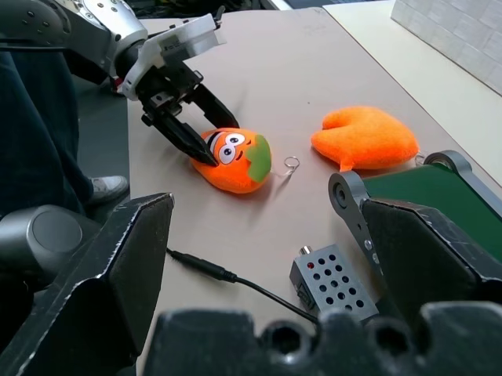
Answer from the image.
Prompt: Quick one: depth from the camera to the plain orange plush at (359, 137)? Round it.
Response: 31 centimetres

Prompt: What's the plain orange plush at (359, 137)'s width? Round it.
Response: 10 centimetres

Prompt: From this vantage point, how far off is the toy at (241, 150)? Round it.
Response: 29 centimetres

